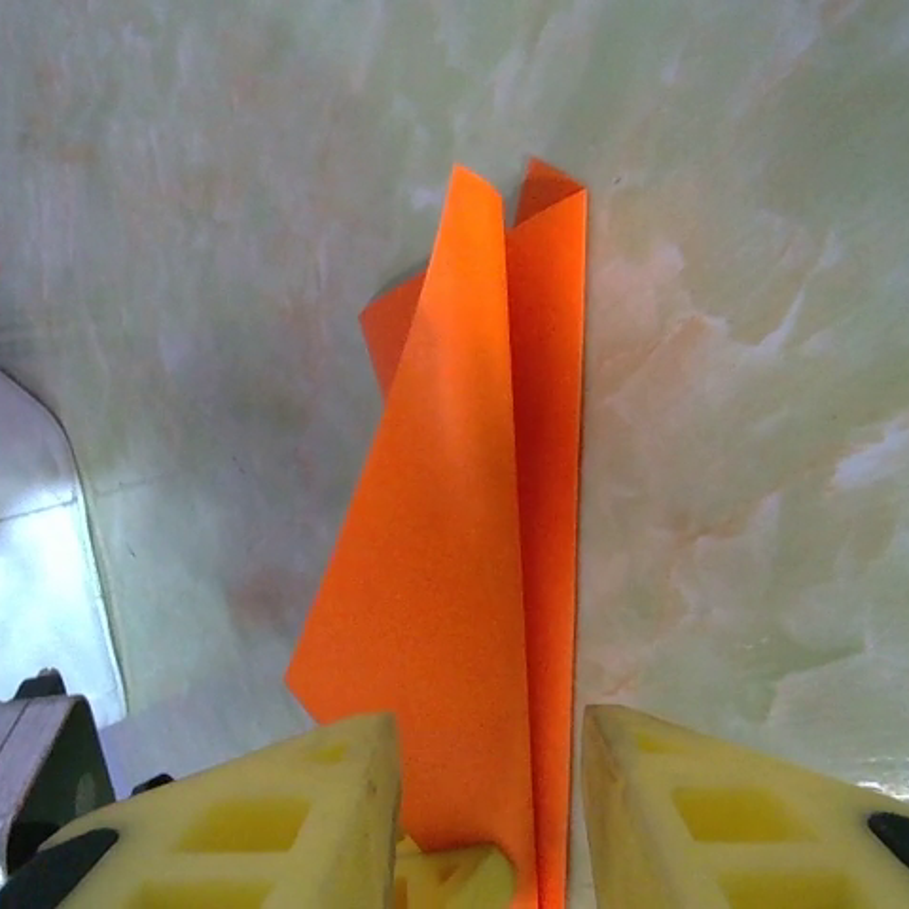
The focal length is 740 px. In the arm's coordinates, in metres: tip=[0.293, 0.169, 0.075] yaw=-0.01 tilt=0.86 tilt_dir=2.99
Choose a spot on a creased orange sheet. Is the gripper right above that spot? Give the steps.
Creased orange sheet: pixel (444, 614)
Going straight down, the gripper lands at: (750, 579)
Offset right in the image ≈ -0.053 m
Offset up in the image ≈ -0.017 m
Image right, in the arm's axes = (cos(yaw), sin(yaw)) = (cos(-0.01), sin(-0.01)) = (1.000, -0.010)
Image up, in the arm's axes = (-sin(yaw), cos(yaw)) = (0.010, 1.000)
Move = offset right × image right + offset up × image up = -0.053 × (1.000, -0.010) + (-0.017) × (0.010, 1.000) = (-0.053, -0.016) m
Goal = tip + move = (0.293, 0.169) + (-0.053, -0.016) = (0.240, 0.153) m
Length of the move = √((-0.053)² + (-0.016)²) = 0.055 m
Lined up (within 0.02 m)? 0.055 ≥ 0.02, so no
